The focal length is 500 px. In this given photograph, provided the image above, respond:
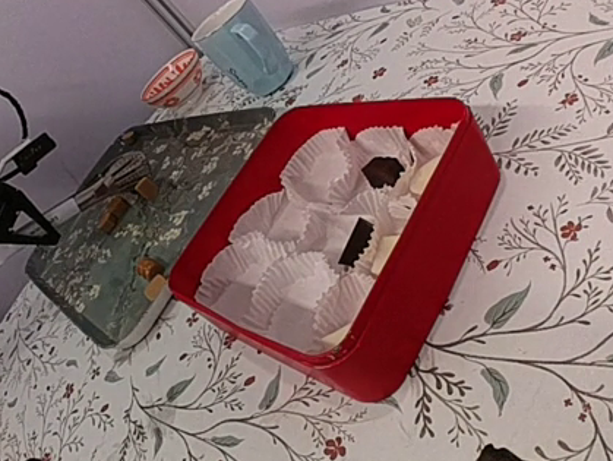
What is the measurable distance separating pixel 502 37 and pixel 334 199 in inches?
8.57

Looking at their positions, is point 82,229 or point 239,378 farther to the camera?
point 82,229

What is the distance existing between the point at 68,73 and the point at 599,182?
823 mm

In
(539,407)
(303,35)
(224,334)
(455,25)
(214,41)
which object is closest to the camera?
(539,407)

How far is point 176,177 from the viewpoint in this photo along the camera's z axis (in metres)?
0.59

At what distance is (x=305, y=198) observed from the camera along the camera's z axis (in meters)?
0.39

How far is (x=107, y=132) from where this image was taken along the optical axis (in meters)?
0.84

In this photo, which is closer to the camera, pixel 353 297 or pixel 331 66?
pixel 353 297

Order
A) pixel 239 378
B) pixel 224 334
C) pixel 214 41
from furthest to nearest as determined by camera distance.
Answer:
pixel 214 41
pixel 224 334
pixel 239 378

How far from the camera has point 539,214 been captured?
279 mm

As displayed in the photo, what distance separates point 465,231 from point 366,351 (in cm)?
9.9

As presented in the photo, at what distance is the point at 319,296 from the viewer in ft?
1.04

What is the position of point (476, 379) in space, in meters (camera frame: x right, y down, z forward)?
(0.089, 0.077, 0.242)

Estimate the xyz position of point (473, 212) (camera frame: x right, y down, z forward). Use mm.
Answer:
(100, -11, 289)

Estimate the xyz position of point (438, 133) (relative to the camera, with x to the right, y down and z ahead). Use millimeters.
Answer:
(89, -65, 326)

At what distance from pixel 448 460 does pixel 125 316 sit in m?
0.35

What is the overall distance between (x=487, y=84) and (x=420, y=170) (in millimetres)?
115

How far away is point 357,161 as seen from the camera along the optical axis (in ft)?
1.23

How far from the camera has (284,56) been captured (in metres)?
0.56

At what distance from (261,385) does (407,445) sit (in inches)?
4.62

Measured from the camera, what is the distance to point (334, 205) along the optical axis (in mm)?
369

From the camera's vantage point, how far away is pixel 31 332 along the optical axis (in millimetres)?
596

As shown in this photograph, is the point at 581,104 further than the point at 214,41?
No
